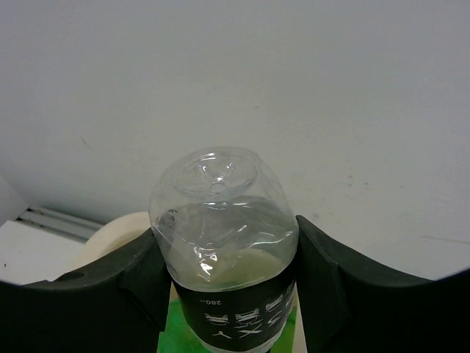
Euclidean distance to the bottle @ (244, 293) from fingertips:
5.0 centimetres
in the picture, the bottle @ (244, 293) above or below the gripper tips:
below
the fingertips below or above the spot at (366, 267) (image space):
above
